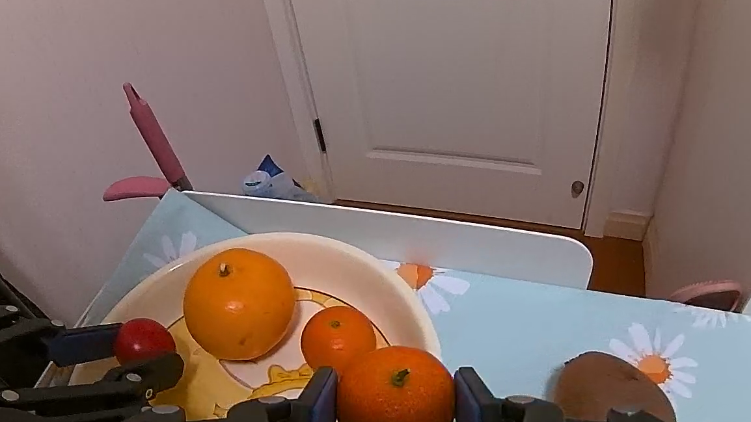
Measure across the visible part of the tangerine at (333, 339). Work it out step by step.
Real size ≈ 3.7 cm
Endpoints: (304, 358), (367, 317)
Size in pixels = √((367 - 304)² + (358 - 317)²) = 75 px
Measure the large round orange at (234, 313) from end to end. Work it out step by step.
Real size ≈ 5.9 cm
Endpoints: (218, 358), (258, 252)
Size in pixels = √((258 - 218)² + (358 - 252)²) = 113 px
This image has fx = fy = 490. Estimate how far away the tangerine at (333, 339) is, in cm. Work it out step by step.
Distance = focal length × real size / size in pixels = 490 × 3.7 / 75 = 24.2 cm
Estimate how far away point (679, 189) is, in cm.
94.6
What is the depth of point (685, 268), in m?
0.86
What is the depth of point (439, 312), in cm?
27.0
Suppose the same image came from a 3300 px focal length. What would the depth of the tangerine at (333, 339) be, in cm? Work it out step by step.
Distance = focal length × real size / size in pixels = 3300 × 3.7 / 75 = 162.8 cm
